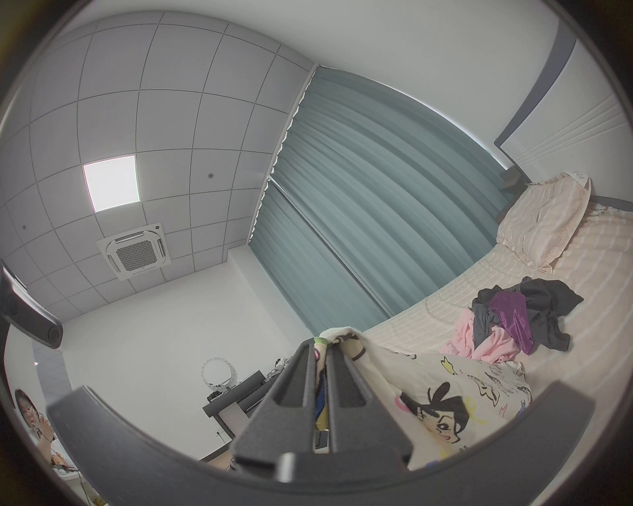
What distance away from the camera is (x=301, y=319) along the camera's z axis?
2961 mm

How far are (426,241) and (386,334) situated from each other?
0.88 meters

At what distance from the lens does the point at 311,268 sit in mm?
2446

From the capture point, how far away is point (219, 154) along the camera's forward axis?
1704 mm

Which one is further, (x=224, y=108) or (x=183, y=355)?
(x=183, y=355)

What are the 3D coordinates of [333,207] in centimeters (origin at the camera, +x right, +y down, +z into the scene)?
(20.6, -52.8, 191.7)

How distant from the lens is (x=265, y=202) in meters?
2.76

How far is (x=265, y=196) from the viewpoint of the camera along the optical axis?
2724 mm

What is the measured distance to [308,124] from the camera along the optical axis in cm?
179.7

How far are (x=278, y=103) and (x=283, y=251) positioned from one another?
211.5cm

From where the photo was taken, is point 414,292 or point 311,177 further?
point 311,177

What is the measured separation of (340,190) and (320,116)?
93.5 centimetres

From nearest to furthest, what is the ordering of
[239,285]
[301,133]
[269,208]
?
[301,133] → [269,208] → [239,285]

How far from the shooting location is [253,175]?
91.46 inches

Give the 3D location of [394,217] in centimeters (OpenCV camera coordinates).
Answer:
(74.8, -33.9, 151.2)

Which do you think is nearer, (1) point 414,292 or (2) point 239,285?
(1) point 414,292

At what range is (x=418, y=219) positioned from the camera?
4.509 feet

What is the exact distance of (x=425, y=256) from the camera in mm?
1411

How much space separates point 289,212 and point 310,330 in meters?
2.04

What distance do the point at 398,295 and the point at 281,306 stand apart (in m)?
2.07

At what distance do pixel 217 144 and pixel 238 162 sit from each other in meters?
0.40

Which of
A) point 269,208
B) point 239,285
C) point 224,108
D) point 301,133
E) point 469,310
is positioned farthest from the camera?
point 239,285

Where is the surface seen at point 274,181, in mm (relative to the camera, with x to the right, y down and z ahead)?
(-642, -1095, 2465)
